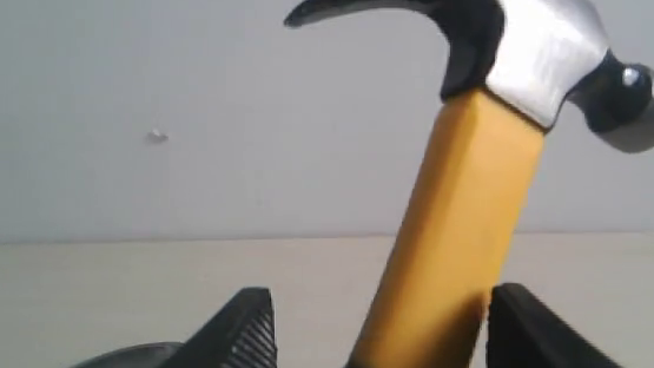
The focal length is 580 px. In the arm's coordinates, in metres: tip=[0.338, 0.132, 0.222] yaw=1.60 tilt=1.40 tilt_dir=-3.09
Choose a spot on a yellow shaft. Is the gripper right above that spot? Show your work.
Yellow shaft: pixel (460, 212)
Going straight down, the gripper lands at: (382, 329)
Error right in the picture ~ 0.017 m
Error up in the picture ~ 0.007 m
Picture right, in the arm's axes = (cos(yaw), sin(yaw)) = (cos(1.60), sin(1.60)) = (-0.029, 1.000)
Picture up, in the arm's axes = (-sin(yaw), cos(yaw)) = (-1.000, -0.029)
Move = error right * picture right + error up * picture up = 0.017 * (-0.029, 1.000) + 0.007 * (-1.000, -0.029) = (-0.007, 0.017) m
Target = tip + move = (0.338, 0.132) + (-0.007, 0.017) = (0.331, 0.149) m
Distance to move = sqrt((-0.007)**2 + 0.017**2) = 0.018 m
Lined up (within 0.02 m)? 0.018 < 0.02, so yes
